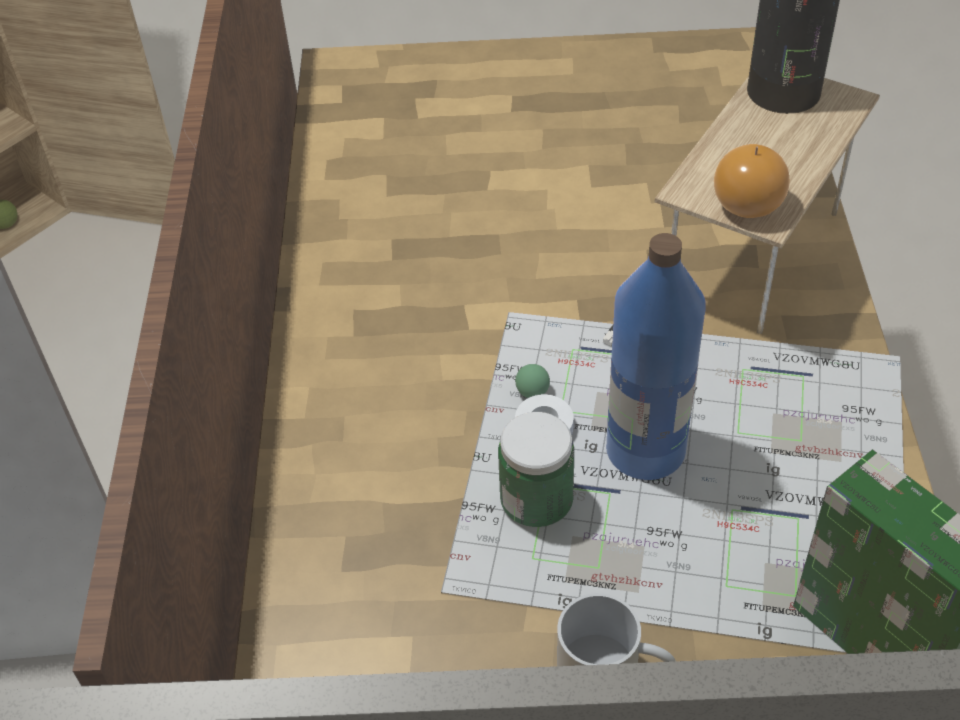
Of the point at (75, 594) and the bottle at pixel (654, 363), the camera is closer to the bottle at pixel (654, 363).
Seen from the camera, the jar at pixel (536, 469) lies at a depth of 1.28 m.
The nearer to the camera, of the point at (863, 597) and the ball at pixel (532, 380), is the point at (863, 597).
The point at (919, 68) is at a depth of 3.35 m.
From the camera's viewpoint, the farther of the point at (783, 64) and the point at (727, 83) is the point at (727, 83).
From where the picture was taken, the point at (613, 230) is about 1.65 m away.
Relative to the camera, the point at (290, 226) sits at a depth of 1.68 m.
